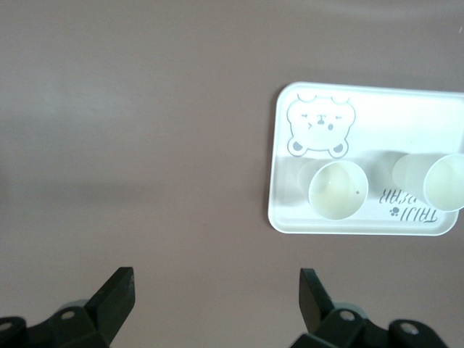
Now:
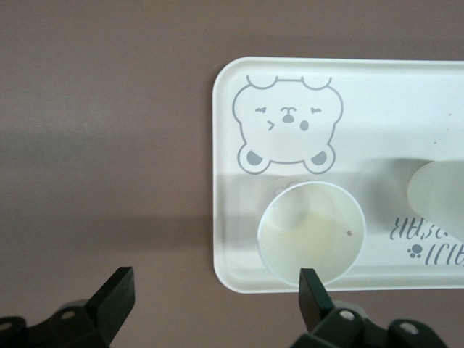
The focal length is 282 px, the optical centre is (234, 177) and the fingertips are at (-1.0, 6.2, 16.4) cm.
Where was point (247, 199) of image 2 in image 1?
[291, 172]
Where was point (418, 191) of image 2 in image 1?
[399, 172]
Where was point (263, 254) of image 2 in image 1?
[310, 202]
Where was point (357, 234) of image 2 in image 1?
[363, 193]
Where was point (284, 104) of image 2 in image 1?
[319, 112]
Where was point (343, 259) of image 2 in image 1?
[352, 208]
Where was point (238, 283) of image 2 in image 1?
[283, 227]
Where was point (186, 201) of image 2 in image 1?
[252, 172]
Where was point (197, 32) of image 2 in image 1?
[268, 64]
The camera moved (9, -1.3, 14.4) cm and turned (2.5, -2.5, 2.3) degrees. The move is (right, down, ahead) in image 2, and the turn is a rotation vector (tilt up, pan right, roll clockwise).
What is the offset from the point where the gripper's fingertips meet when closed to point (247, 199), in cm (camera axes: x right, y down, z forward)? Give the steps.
Same point in image 1: (291, 172)
Lens distortion: small
Corrected for the turn = (291, 172) rotated by (-2.5, 2.5, -2.3) degrees = (304, 182)
Parallax in x = 304 − 247 = 57 px
Pixels from centre = 304 − 234 = 70 px
Depth = (focal length × move right − pixels from centre × move ahead) ÷ parallax = (282 × 9 − 70 × 14.4) ÷ 57 = (2538 − 1008) ÷ 57 = 1530 ÷ 57 = 26.8 cm
Right of the camera = (x − centre x) × depth ÷ focal length = (247 − 234) × 26.8 ÷ 282 = 1.2 cm
Down from the camera = (y − centre y) × depth ÷ focal length = (199 − 177) × 26.8 ÷ 282 = 2.1 cm
From the fingertips = (right, down, depth) − fingertips = (1.2, 2.1, 26.8) − (-1.0, 6.2, 16.4) = (2.2, -4.1, 10.4) cm
Between the fingers? no
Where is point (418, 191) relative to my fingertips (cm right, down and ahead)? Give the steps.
Same point in image 1: (399, 172)
Lens distortion: small
Corrected for the turn = (399, 172) rotated by (-2.5, 2.5, -2.3) degrees = (416, 177)
Parallax in y = 177 − 191 = -14 px
Pixels from centre = 177 − 177 = 0 px
Depth = (focal length × move down − pixels from centre × move ahead) ÷ parallax = (282 × (-1.3) − 0 × 14.4) ÷ (-14) = (-366.6 − 0) ÷ (-14) = -366.6 ÷ (-14) = 26.2 cm
Right of the camera ≈ 17.3 cm
Down from the camera ≈ 1.4 cm
From the fingertips = (right, down, depth) − fingertips = (17.3, 1.4, 26.2) − (-1.0, 6.2, 16.4) = (18.3, -4.8, 9.8) cm
Between the fingers? no
